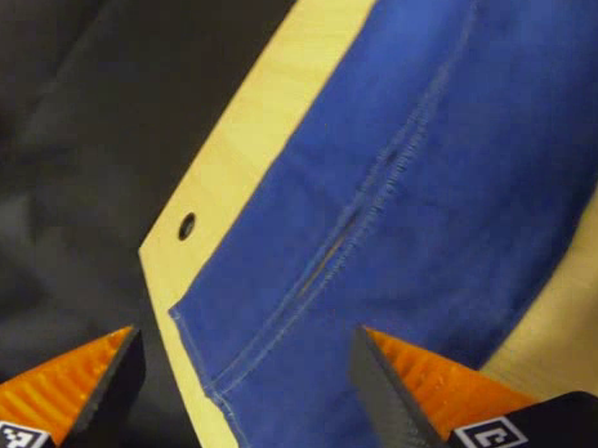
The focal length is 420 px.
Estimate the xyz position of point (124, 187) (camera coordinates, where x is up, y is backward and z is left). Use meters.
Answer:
(0.074, -0.740, 0.335)

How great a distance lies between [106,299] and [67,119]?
45.5 centimetres

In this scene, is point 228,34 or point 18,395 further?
point 228,34

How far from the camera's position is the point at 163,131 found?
0.72 meters

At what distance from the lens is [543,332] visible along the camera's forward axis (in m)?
0.23

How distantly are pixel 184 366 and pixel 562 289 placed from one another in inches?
18.31

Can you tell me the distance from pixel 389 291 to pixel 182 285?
391 mm

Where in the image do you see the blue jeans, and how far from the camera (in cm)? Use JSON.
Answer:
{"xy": [449, 115], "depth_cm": 35.2}

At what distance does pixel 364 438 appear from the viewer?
0.29 metres

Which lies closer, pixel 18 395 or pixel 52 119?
pixel 18 395

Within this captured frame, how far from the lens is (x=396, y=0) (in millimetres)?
478

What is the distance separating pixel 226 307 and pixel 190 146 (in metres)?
0.41

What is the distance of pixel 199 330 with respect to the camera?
52.9 cm

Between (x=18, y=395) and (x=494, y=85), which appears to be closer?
(x=18, y=395)

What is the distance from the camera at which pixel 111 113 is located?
0.64 m

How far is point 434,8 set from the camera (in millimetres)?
409

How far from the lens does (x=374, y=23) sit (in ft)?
1.64

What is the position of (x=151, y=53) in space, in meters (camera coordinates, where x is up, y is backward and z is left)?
(0.332, -0.620, 0.252)
